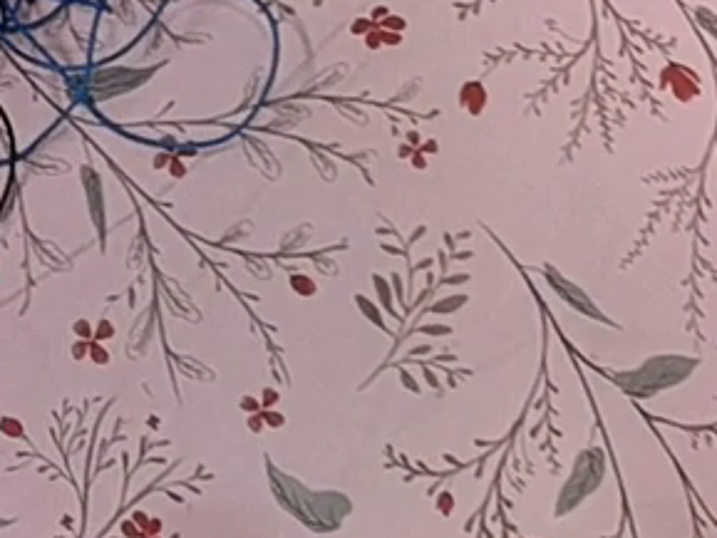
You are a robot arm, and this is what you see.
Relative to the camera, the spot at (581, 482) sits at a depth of 23.4 cm.
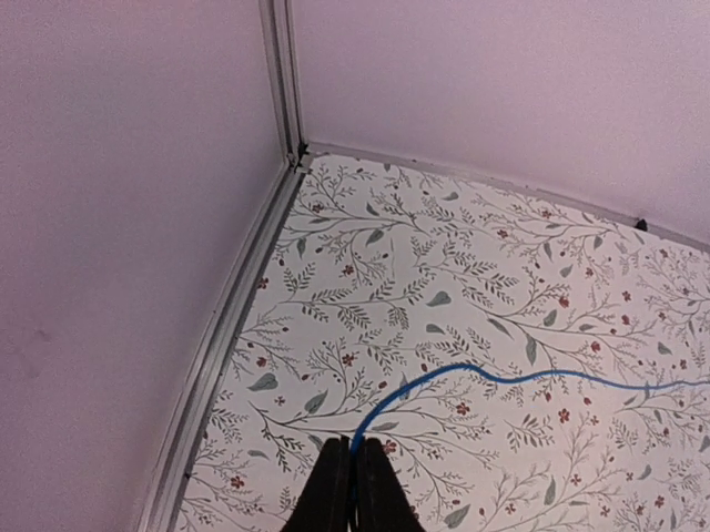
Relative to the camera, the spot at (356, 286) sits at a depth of 45.6 cm.
